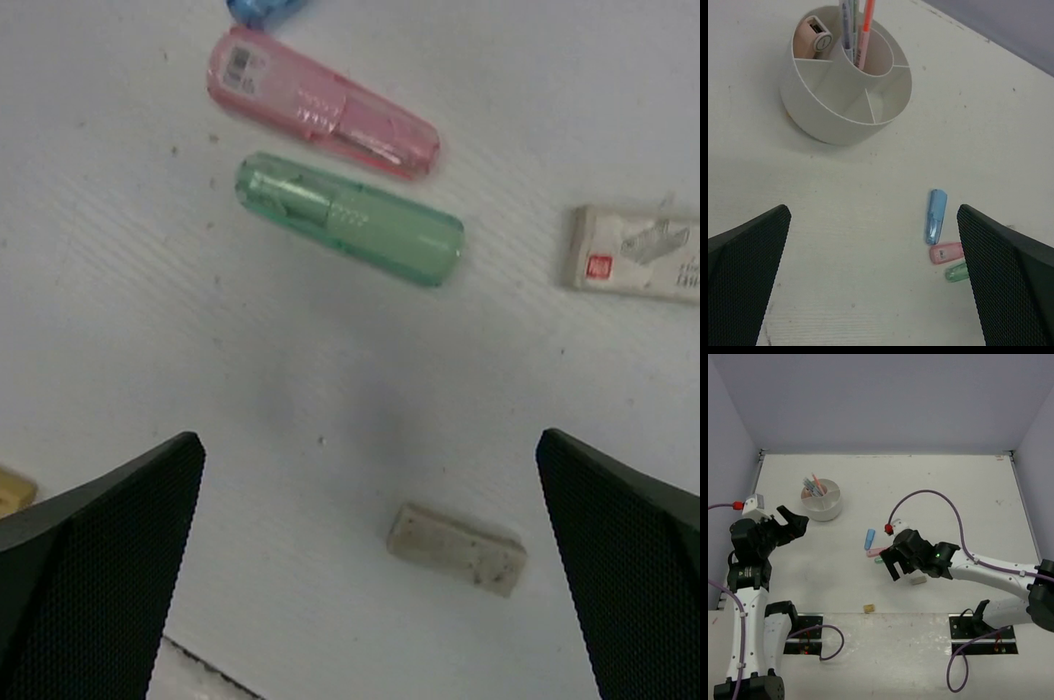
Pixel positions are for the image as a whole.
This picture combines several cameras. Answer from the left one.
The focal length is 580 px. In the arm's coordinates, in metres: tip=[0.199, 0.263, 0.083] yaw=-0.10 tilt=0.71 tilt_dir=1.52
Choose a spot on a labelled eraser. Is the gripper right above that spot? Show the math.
Labelled eraser: pixel (651, 253)
Spot straight below the gripper: (380, 371)
Gap right in the image ≈ 0.096 m
Gap up in the image ≈ 0.046 m
Image right, in the arm's axes = (cos(yaw), sin(yaw)) = (cos(-0.10), sin(-0.10)) = (0.995, -0.100)
Image up, in the arm's axes = (-sin(yaw), cos(yaw)) = (0.100, 0.995)
Move = gap right × image right + gap up × image up = 0.096 × (0.995, -0.100) + 0.046 × (0.100, 0.995) = (0.100, 0.036) m
New position = tip + move = (0.199, 0.263) + (0.100, 0.036) = (0.299, 0.299) m
Length of the move = √(0.100² + 0.036²) = 0.106 m
Lined up (within 0.02 m)? 0.106 ≥ 0.02, so no
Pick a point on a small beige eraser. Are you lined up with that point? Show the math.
Small beige eraser: pixel (458, 549)
Spot straight below the gripper: (380, 371)
Gap right in the image ≈ 0.032 m
Gap up in the image ≈ -0.071 m
Image right, in the arm's axes = (cos(yaw), sin(yaw)) = (cos(-0.10), sin(-0.10)) = (0.995, -0.100)
Image up, in the arm's axes = (-sin(yaw), cos(yaw)) = (0.100, 0.995)
Move = gap right × image right + gap up × image up = 0.032 × (0.995, -0.100) + (-0.071) × (0.100, 0.995) = (0.025, -0.074) m
New position = tip + move = (0.199, 0.263) + (0.025, -0.074) = (0.224, 0.189) m
Length of the move = √(0.025² + (-0.074)²) = 0.078 m
Lined up (within 0.02 m)? 0.078 ≥ 0.02, so no
